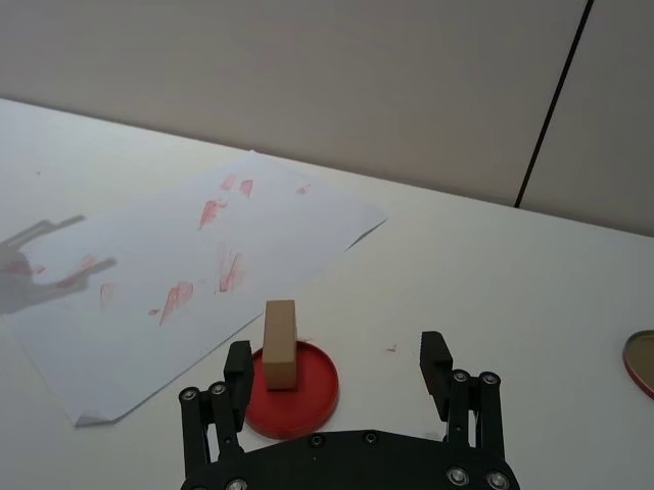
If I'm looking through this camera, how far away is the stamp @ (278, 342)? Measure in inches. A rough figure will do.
The estimated depth of the stamp @ (278, 342) from the camera is 9 in.
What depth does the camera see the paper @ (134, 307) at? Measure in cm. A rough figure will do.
The paper @ (134, 307) appears at a camera distance of 31 cm.
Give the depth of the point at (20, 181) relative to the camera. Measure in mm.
The camera sees the point at (20, 181) at a depth of 440 mm.
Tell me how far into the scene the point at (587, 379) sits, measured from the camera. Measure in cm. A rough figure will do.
The depth of the point at (587, 379) is 27 cm.
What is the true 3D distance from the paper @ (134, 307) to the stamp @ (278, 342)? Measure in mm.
In the real scene, the paper @ (134, 307) and the stamp @ (278, 342) are separated by 139 mm, point to point.
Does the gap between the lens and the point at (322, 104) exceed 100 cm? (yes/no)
No.
